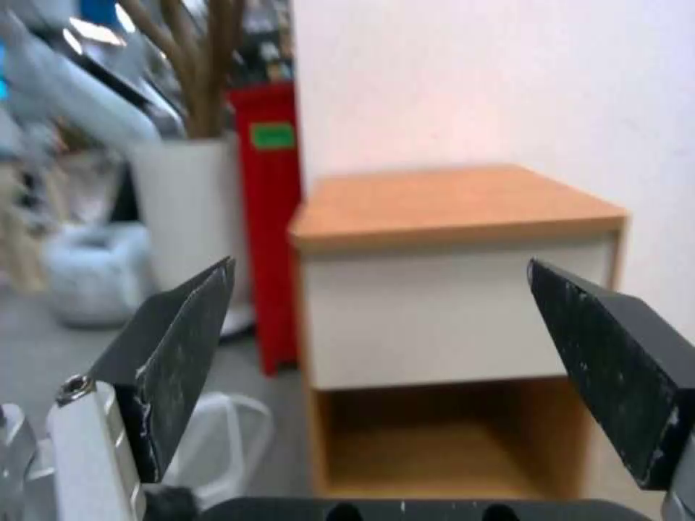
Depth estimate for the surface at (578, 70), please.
26.7 in

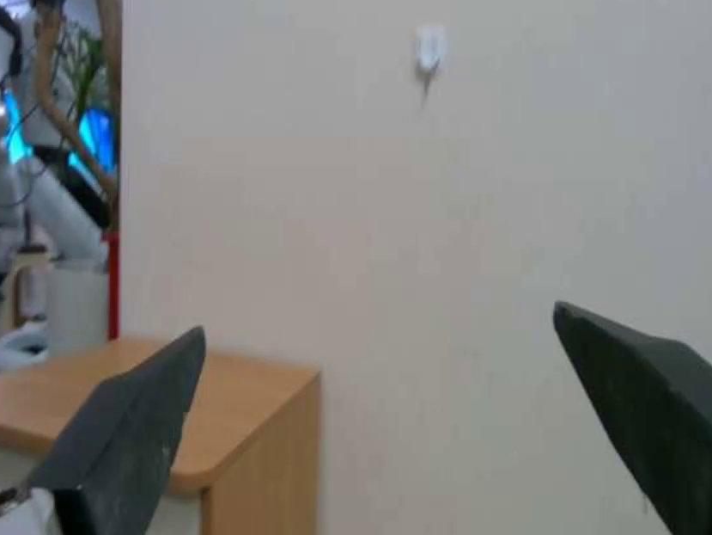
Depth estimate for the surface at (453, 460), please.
27.1 in

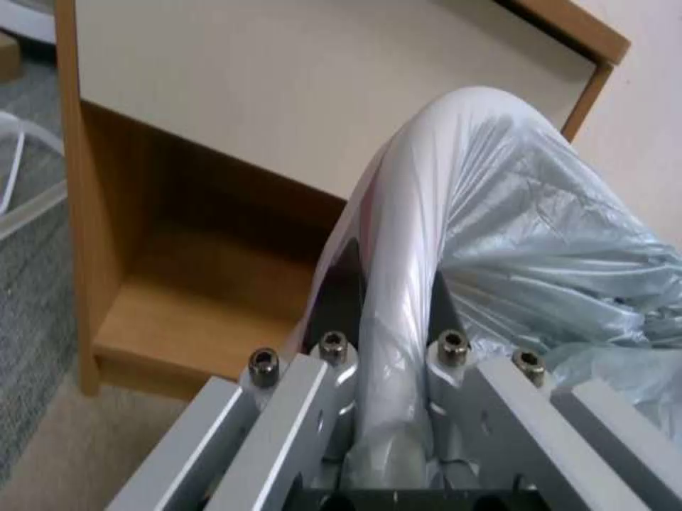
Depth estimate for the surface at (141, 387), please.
16.6 in

